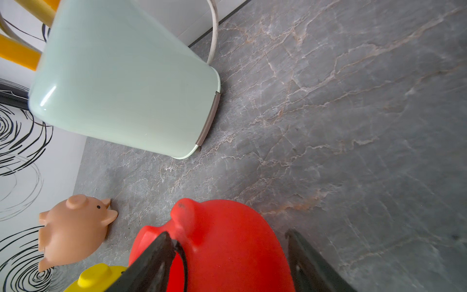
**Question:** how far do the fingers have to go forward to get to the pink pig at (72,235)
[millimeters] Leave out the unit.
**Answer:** 130

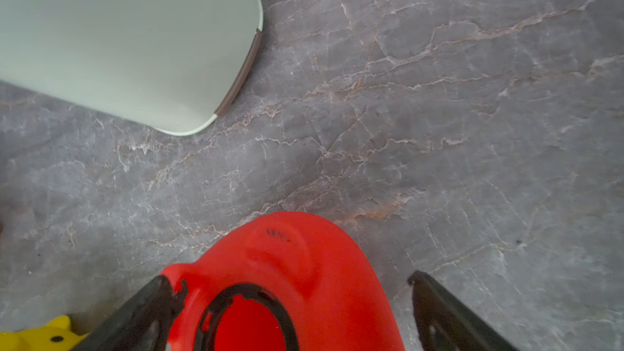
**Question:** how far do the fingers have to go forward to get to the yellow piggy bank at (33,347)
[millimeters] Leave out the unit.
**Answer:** 27

